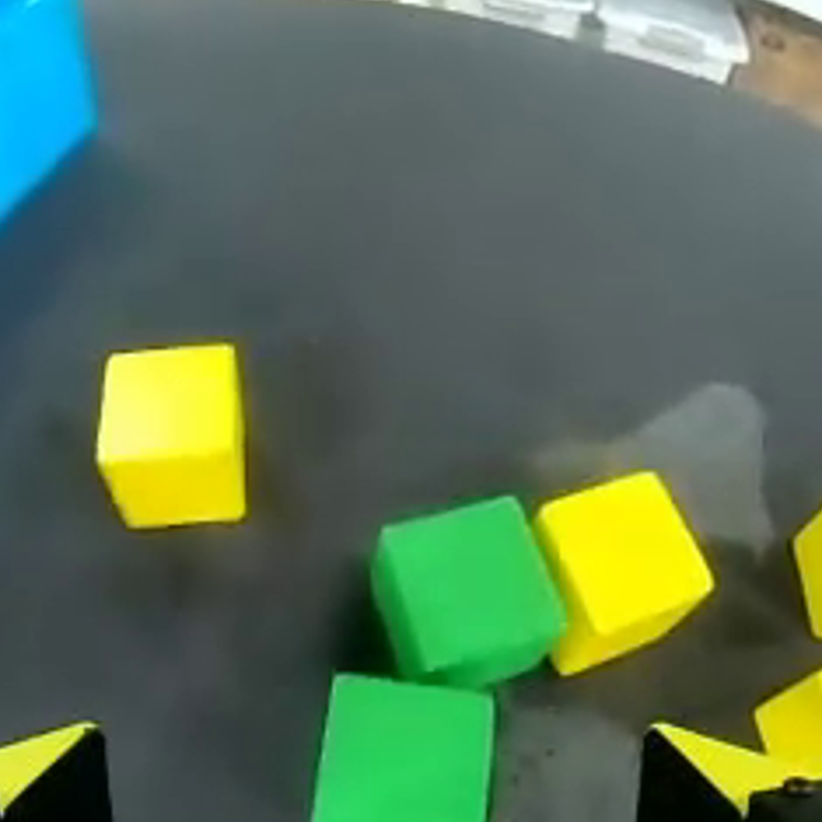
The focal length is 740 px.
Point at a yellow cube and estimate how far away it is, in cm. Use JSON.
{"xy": [173, 417], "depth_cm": 15.2}
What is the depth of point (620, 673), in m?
0.158
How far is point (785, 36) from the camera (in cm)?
113.6
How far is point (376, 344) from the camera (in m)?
0.203
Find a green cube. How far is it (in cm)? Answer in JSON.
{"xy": [404, 767], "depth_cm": 11.7}
